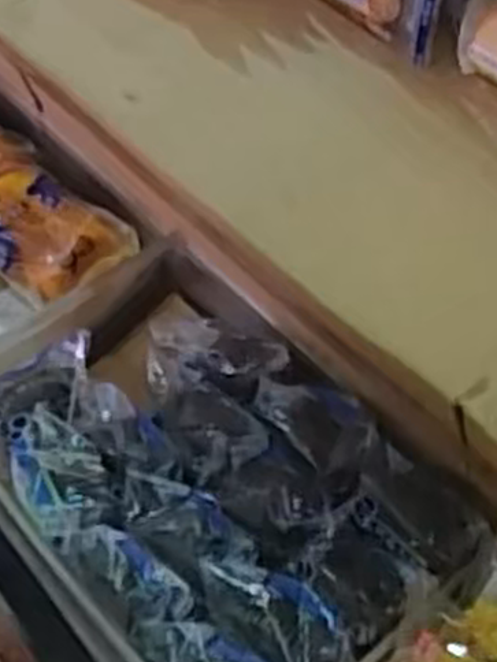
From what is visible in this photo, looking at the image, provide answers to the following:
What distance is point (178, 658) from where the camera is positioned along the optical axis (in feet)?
1.861

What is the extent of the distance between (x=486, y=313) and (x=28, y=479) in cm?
28.9

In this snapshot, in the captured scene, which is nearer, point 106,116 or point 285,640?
point 285,640

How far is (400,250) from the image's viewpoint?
0.590 metres

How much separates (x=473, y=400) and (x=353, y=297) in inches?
3.55

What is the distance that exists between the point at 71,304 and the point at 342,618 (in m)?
0.275

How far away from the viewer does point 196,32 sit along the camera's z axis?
734 mm

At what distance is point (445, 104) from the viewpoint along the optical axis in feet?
2.135

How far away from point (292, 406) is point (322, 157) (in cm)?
15.3

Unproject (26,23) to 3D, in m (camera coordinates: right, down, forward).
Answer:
(-0.161, -0.223, 0.745)

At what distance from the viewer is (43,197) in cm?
78.3

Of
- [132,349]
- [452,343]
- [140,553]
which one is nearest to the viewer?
[452,343]

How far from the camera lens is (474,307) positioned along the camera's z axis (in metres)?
0.554

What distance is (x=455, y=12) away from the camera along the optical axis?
66.4 cm

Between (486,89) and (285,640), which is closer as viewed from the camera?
(285,640)

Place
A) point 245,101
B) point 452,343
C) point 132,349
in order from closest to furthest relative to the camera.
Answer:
point 452,343, point 245,101, point 132,349

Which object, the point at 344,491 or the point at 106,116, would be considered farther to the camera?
the point at 106,116

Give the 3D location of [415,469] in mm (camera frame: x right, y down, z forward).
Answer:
(96, 79, 624)

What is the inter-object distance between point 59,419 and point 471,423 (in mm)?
275

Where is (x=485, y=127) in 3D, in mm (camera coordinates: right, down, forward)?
(142, -123, 638)

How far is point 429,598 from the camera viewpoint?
0.569 metres

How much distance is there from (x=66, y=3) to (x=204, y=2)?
0.342ft

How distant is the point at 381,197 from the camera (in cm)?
61.4
